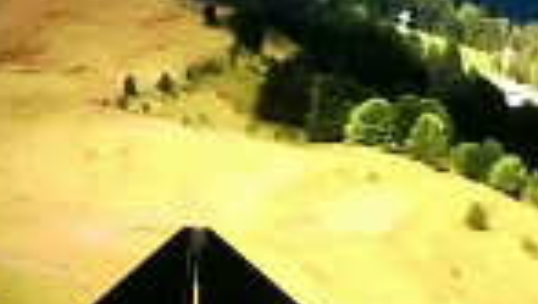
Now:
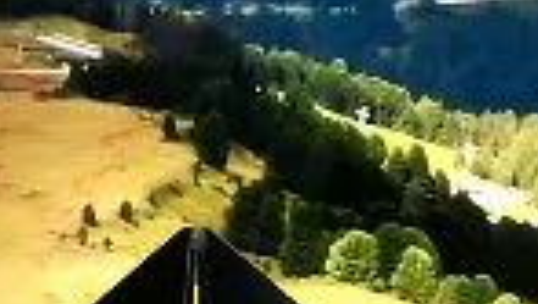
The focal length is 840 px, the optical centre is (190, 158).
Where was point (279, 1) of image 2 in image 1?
out of view
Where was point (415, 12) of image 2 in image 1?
out of view
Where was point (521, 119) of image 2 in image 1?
out of view
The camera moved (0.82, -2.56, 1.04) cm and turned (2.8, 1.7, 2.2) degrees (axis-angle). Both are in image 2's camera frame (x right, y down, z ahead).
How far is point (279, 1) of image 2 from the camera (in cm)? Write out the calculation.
Same point in image 1: out of view, so can't triangulate
Depth by eye ≈ 39.9 cm
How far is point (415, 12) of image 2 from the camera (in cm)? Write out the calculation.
Same point in image 1: out of view, so can't triangulate
Depth by eye ≈ 38.6 cm
